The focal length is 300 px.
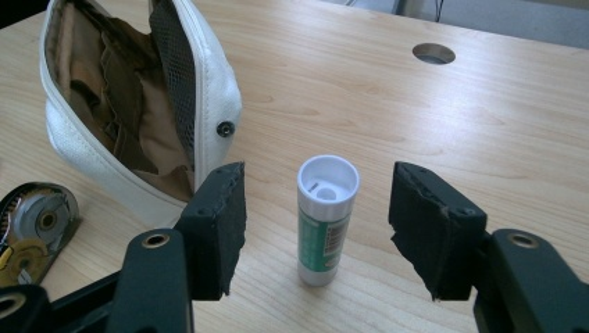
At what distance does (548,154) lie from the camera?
0.25 meters

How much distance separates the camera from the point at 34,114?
30.0 cm

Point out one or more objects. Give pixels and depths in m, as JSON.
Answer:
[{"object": "upright white-and-green glue stick", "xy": [325, 222], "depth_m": 0.127}]

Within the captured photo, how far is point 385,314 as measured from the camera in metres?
0.18

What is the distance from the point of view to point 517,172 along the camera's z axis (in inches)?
9.55

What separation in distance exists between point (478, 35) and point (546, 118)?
0.528 ft

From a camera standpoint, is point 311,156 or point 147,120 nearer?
point 311,156

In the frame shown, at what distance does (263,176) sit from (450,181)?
149 millimetres

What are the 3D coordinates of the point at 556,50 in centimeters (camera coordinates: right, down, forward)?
(31.6, -13.9, 36.1)

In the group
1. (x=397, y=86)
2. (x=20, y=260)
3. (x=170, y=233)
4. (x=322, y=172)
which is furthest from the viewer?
(x=397, y=86)

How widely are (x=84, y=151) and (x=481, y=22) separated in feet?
6.81

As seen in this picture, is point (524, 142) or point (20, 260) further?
point (524, 142)

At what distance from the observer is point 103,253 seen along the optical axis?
0.672ft

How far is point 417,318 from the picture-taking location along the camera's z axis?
17.5cm

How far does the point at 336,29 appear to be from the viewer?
0.40 m

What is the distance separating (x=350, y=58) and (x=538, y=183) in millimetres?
223

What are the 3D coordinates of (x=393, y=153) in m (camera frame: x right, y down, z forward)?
(0.086, -0.011, 0.259)

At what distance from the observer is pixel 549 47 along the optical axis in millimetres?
364
